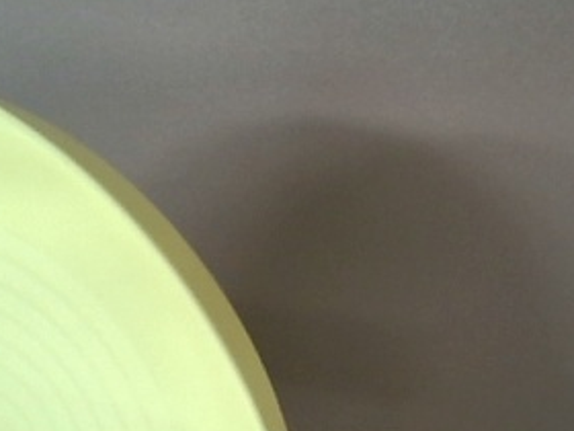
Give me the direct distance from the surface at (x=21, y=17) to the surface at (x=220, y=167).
roughly 98 millimeters
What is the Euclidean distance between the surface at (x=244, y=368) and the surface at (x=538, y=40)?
Straight line: 155 millimeters.
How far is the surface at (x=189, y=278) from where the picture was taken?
That's 144 millimeters.
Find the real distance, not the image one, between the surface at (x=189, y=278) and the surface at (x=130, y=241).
About 26 millimeters.
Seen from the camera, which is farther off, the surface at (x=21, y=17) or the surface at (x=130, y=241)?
The surface at (x=21, y=17), it's more distant.
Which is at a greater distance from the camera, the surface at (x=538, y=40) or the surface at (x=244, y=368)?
the surface at (x=538, y=40)
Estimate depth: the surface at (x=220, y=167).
It's roughly 293 millimeters from the lens.
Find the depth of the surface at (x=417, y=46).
Somewhere near 258 millimeters.
